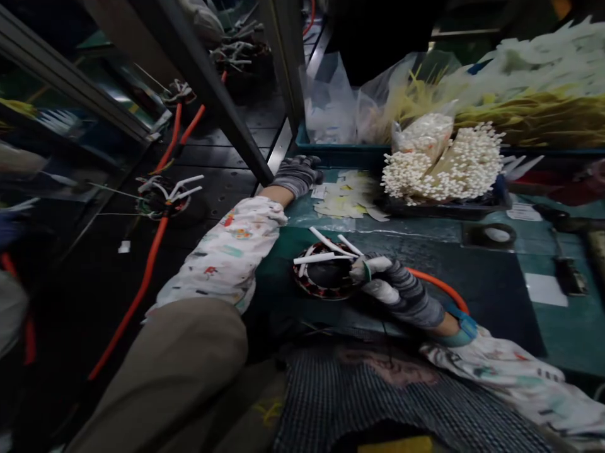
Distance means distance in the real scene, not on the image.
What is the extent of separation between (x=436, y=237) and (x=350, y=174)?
0.258 meters

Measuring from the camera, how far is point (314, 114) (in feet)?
1.484

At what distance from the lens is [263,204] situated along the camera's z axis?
0.324 metres

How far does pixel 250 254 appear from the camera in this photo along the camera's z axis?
281 millimetres

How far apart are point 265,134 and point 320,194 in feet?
1.068

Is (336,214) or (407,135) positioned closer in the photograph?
(407,135)

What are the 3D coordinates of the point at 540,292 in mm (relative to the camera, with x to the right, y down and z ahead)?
(402, 148, 338)

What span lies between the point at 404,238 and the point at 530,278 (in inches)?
8.63

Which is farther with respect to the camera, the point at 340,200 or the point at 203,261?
the point at 340,200

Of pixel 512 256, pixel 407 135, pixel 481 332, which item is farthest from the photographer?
pixel 512 256

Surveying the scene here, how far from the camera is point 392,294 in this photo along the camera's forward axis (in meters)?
0.217

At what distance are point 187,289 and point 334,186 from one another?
389mm

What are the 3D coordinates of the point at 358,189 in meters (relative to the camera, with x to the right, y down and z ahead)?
(0.126, -0.112, 0.448)

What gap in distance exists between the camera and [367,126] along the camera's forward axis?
41.1cm

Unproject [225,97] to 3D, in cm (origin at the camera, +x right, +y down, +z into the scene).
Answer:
(-9.9, -22.0, 25.4)

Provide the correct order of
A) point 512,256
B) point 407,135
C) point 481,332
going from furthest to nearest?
point 512,256
point 407,135
point 481,332

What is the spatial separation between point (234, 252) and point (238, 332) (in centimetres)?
12.2

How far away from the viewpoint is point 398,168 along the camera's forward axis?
312 mm

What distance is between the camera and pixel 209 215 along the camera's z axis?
0.481 metres

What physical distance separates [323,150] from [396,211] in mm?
228

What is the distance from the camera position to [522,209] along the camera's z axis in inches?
15.79

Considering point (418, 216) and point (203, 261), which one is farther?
point (418, 216)

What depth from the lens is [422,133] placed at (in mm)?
299
